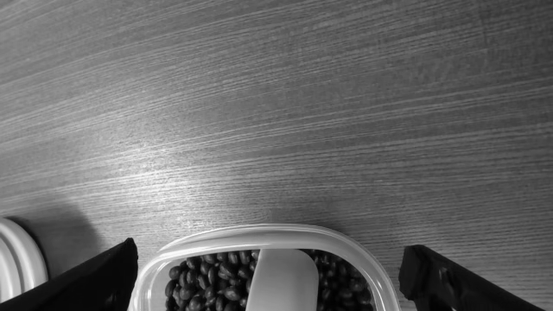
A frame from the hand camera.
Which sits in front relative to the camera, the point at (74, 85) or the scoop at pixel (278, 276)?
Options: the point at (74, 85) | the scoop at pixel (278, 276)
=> the scoop at pixel (278, 276)
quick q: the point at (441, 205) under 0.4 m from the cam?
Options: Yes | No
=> Yes
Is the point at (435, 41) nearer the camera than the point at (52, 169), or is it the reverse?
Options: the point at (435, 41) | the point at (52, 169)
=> the point at (435, 41)
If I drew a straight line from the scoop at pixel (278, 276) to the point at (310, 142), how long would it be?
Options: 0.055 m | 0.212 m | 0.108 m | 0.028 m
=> 0.108 m
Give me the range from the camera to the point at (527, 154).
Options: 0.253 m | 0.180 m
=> 0.180 m
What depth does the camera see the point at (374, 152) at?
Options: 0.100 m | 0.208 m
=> 0.208 m
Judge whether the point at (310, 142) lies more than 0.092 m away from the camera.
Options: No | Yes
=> Yes
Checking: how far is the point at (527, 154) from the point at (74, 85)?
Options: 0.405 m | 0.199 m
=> 0.405 m
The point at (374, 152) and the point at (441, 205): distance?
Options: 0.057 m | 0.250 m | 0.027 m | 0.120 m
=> 0.057 m
